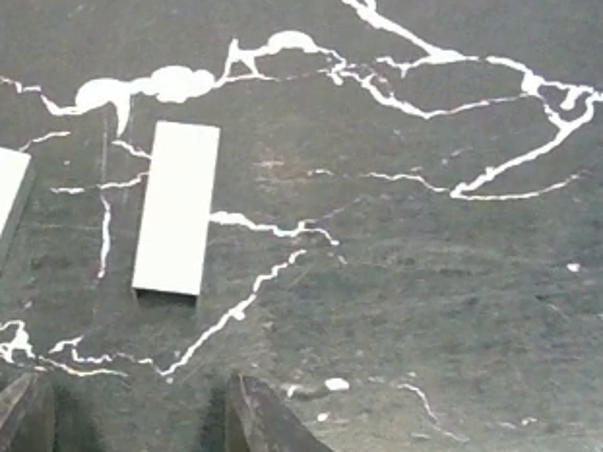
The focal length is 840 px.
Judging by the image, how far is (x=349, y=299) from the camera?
163mm

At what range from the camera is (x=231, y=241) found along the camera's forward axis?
6.48 inches

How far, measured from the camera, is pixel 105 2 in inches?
7.22

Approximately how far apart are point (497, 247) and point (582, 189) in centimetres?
2.3

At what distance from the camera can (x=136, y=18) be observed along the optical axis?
0.599 feet

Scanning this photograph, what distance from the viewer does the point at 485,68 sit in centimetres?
18.8

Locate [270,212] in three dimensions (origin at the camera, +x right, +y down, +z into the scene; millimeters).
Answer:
(-7, -3, 168)

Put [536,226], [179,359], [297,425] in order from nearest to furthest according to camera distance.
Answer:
[297,425]
[179,359]
[536,226]

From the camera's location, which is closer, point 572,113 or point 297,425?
point 297,425

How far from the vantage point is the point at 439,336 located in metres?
0.162

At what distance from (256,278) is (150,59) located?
0.054m

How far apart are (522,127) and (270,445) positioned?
0.341 feet

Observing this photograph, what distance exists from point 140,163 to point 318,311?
0.046 meters

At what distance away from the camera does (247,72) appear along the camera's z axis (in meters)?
0.180

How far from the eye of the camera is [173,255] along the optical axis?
15.4cm

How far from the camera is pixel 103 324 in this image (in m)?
0.154

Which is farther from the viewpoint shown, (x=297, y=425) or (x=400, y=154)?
(x=400, y=154)

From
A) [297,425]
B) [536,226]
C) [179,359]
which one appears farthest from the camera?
[536,226]

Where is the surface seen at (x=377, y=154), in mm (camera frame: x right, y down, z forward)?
(15, -14, 176)

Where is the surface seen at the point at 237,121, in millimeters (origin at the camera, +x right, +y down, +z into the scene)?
(-14, -21, 175)
